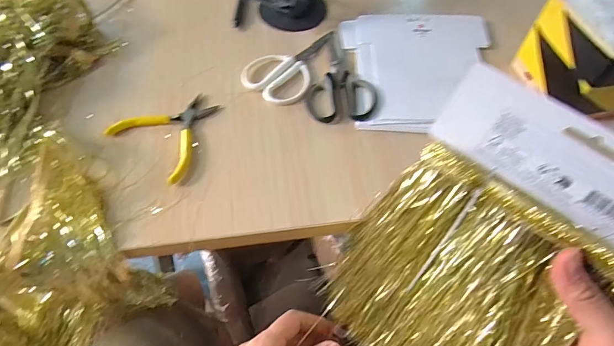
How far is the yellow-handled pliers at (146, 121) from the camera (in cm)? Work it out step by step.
Edges: (222, 108), (167, 179)
Real size across the view ≈ 9.7 cm
Apparent size = √((222 - 167)² + (179 - 108)²) = 90 px
Focal length ≈ 380 px
Depth = focal length × real size / apparent size = 380 × 9.7 / 90 = 41.0 cm
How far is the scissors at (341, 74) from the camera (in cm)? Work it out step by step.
Edges: (334, 30), (334, 123)
Real size across the view ≈ 11.0 cm
Apparent size = 123 - 30 = 93 px
Depth = focal length × real size / apparent size = 380 × 11.0 / 93 = 44.9 cm
